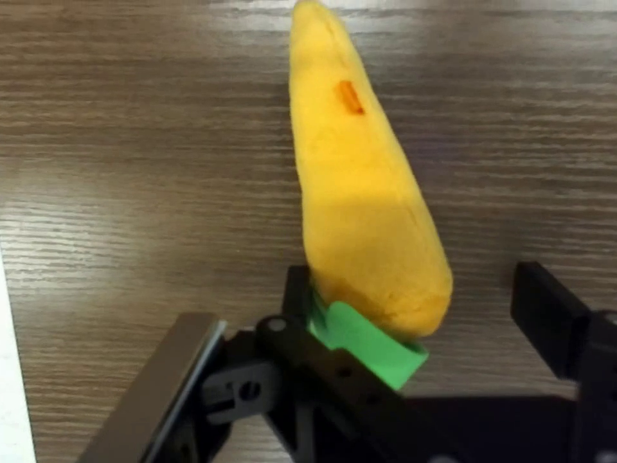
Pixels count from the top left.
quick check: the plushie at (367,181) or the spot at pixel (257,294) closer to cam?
plushie at (367,181)

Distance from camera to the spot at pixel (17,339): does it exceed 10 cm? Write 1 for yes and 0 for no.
1

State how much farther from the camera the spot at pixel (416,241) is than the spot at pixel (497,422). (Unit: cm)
5.6

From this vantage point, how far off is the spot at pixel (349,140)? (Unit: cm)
14.2

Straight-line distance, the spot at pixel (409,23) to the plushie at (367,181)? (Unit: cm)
5.9

